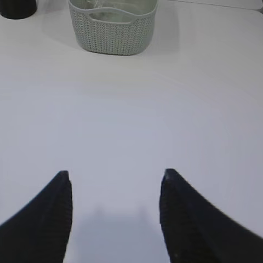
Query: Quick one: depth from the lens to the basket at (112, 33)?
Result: 17.7 in
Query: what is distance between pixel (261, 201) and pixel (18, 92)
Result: 15.2 in
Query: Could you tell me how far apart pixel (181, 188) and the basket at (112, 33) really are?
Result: 15.7 in
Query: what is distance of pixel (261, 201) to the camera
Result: 14.3 in
